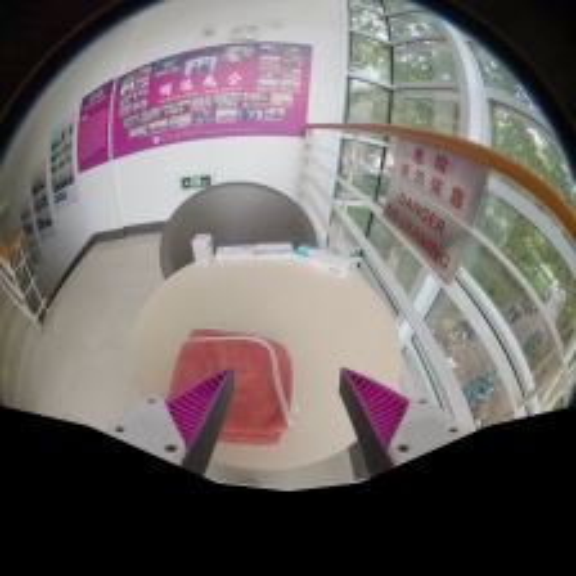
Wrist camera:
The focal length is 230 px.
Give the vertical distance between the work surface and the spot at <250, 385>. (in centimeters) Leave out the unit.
3.5

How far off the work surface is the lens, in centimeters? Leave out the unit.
36.0

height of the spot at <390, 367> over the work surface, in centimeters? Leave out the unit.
0.0

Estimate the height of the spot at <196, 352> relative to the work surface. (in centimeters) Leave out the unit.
4.7

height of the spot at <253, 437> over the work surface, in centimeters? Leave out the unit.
2.4

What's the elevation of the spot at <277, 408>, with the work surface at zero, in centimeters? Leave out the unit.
3.0

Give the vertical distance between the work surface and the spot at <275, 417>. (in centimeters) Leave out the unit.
3.2

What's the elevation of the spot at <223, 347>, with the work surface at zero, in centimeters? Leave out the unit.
5.2

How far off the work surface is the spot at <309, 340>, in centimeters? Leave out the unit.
0.0

